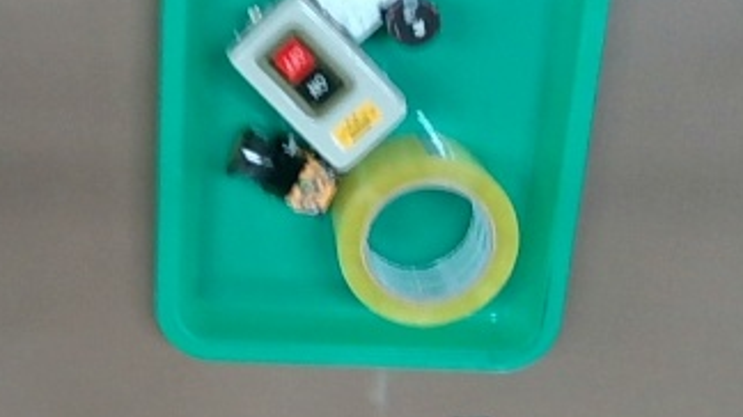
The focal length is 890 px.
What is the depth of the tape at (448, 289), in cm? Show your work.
True size ≈ 11.9 cm
Opposite edges: (356, 169), (489, 302)
Apparent size = √((489 − 356)² + (302 − 169)²) = 188 px
Distance = focal length × true size / apparent size = 890 × 11.9 / 188 = 56.3 cm
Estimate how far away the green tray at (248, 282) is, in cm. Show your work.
True size ≈ 26.1 cm
Opposite edges: (161, 93), (590, 115)
Apparent size = √((590 − 161)² + (115 − 93)²) = 430 px
Distance = focal length × true size / apparent size = 890 × 26.1 / 430 = 54.0 cm
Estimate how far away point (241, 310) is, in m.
0.599
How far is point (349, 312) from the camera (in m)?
0.601
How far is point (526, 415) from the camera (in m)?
0.629
